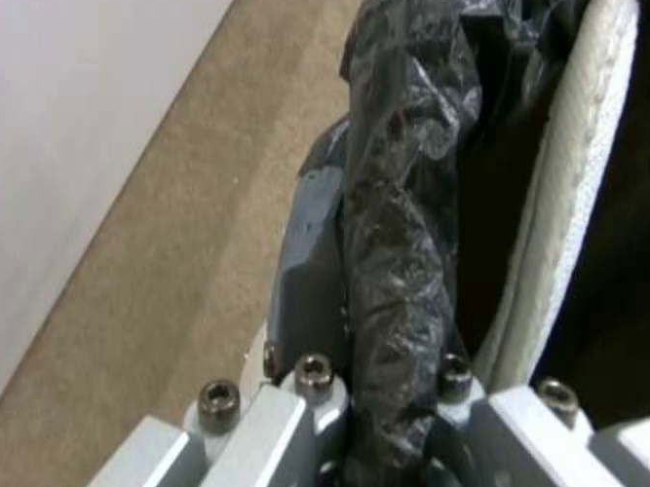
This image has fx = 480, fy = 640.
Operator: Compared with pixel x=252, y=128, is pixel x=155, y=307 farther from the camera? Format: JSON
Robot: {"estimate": false}
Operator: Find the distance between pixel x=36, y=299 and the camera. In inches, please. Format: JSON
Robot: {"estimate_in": 19.3}
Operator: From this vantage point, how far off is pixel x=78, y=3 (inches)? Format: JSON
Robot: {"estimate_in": 16.8}
